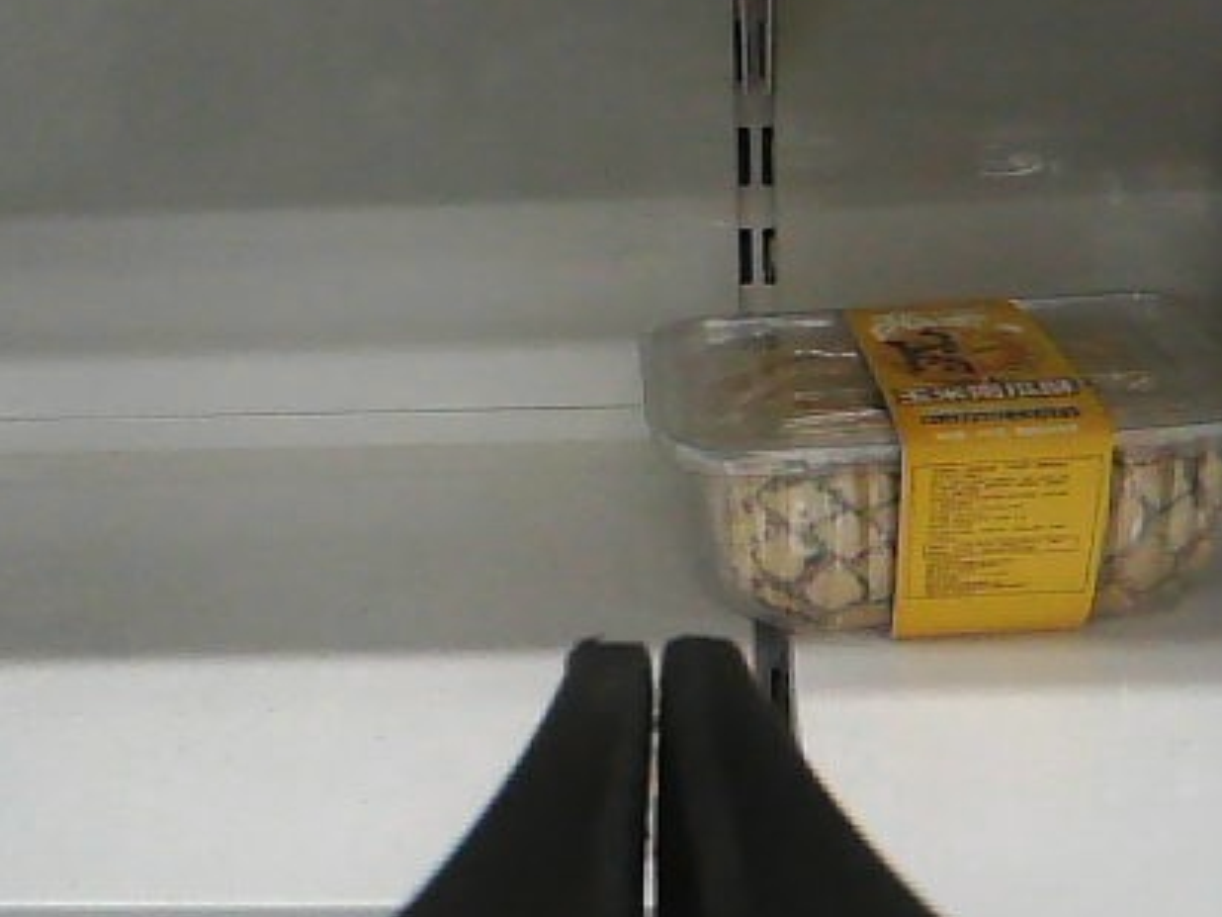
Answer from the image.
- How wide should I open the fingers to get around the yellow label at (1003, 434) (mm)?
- ~72 millimeters
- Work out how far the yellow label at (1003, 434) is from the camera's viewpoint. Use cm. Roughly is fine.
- ~51 centimeters
